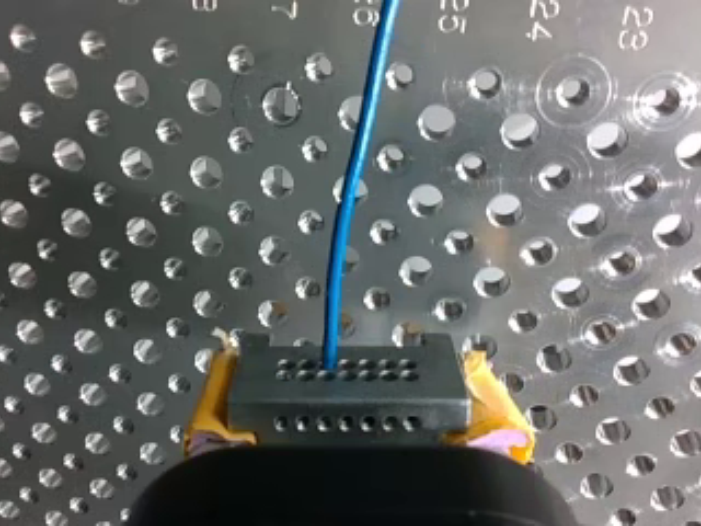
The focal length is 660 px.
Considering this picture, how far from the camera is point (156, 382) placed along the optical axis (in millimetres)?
209

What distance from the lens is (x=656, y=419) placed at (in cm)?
18.5

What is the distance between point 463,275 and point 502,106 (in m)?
0.045

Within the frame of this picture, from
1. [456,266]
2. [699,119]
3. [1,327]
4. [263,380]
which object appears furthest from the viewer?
[1,327]

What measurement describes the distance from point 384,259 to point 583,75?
0.066 meters

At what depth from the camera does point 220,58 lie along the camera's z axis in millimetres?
167

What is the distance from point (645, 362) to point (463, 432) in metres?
0.097

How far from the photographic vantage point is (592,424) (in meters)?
0.189

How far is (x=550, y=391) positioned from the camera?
187 millimetres

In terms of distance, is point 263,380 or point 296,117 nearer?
point 263,380

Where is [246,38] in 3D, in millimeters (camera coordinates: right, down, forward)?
(-26, -55, 164)

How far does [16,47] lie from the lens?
0.573ft

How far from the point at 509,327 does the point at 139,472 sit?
0.447 feet

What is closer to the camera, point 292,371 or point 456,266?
point 292,371

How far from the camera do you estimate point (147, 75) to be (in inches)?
6.76

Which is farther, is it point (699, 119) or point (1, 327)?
point (1, 327)

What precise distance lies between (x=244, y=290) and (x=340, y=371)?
0.285ft

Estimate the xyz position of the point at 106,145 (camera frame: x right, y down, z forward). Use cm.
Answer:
(-6.7, -3.2, 18.1)

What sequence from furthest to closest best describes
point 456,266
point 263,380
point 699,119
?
point 456,266, point 699,119, point 263,380

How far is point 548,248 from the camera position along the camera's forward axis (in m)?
0.172

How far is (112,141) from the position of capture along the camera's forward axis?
0.180 meters

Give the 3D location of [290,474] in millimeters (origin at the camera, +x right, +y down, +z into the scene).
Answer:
(-7, 23, 71)
